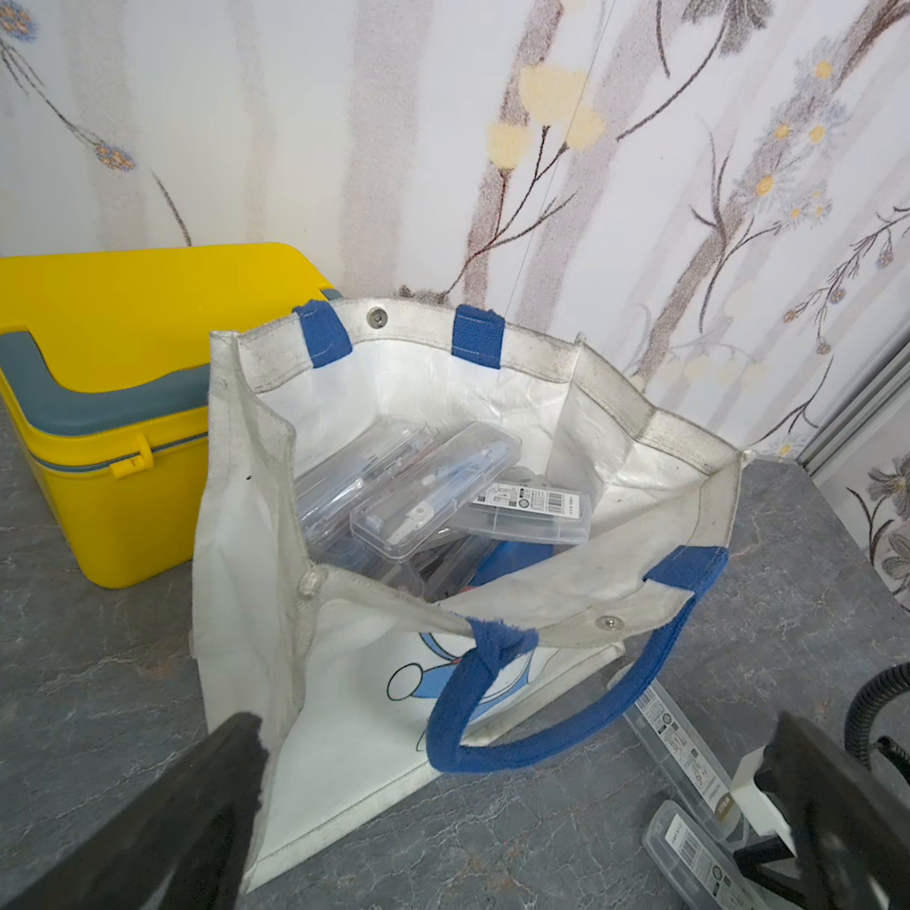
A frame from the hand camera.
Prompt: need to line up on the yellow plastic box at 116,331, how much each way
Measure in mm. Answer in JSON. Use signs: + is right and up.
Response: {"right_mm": -233, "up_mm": 12}

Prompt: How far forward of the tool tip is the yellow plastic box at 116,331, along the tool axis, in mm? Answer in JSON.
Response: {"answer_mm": 230}

